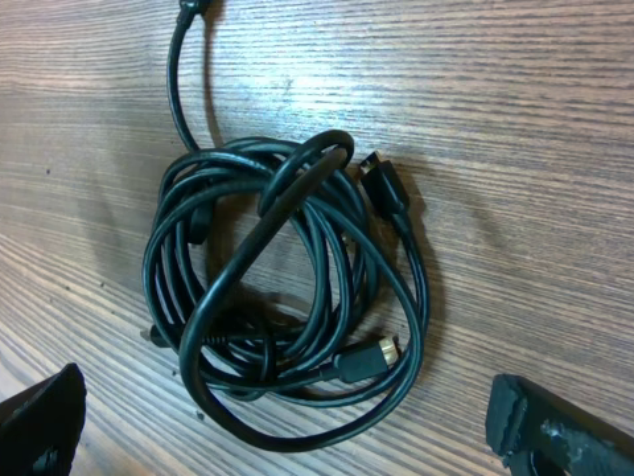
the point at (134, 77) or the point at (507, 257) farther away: the point at (134, 77)
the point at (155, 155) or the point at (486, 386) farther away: the point at (155, 155)
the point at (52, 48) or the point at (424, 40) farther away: the point at (52, 48)
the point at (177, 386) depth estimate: 256 millimetres
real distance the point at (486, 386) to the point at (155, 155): 211 millimetres
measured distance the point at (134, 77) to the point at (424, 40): 177 millimetres
